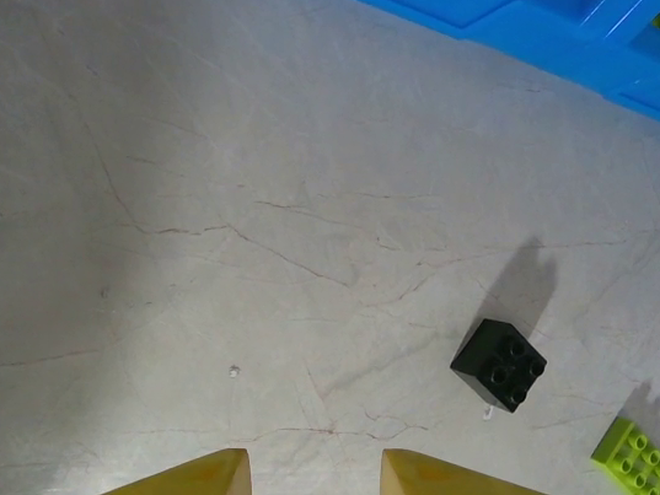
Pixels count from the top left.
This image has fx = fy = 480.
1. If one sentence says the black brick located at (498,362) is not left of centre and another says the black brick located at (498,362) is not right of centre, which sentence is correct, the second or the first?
The first.
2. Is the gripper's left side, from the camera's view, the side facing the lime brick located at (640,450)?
No.
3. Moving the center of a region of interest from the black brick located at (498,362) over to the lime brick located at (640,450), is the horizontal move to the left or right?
Right.
